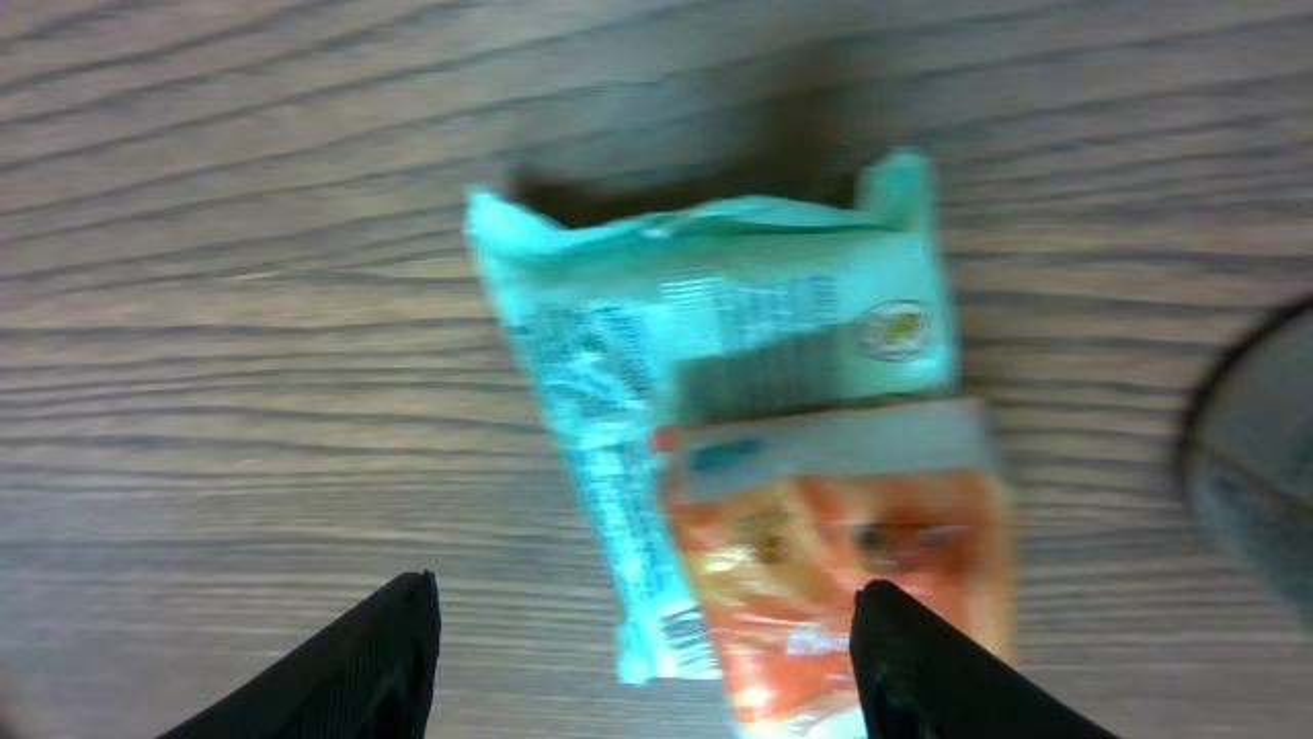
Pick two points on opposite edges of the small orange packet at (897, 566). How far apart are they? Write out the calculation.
Real size ≈ 4.9 cm
Opposite edges: (695, 593), (1011, 552)
Apparent size = √((1011 − 695)² + (593 − 552)²) = 319 px
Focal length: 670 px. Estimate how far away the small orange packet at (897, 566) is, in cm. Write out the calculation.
Depth = focal length × real size / apparent size = 670 × 4.9 / 319 = 10.3 cm
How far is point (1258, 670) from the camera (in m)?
0.160
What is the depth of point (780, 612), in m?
0.110
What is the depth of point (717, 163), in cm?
12.5
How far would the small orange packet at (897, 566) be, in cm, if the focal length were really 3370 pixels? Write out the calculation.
Depth = focal length × real size / apparent size = 3370 × 4.9 / 319 = 51.8 cm
